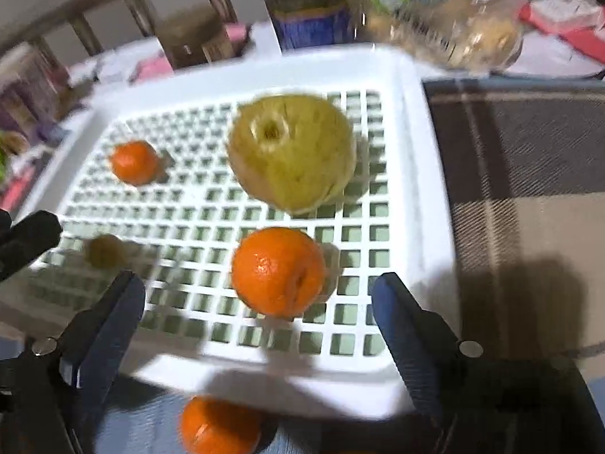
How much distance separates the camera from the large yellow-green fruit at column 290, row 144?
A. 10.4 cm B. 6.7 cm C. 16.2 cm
C. 16.2 cm
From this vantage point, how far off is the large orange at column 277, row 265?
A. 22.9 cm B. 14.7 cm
B. 14.7 cm
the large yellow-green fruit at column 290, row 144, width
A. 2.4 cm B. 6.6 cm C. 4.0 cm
B. 6.6 cm
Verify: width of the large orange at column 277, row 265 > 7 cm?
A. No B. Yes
A. No
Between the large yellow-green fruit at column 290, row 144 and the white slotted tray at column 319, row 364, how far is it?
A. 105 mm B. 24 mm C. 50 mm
A. 105 mm
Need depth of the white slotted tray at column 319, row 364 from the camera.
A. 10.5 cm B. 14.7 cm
B. 14.7 cm
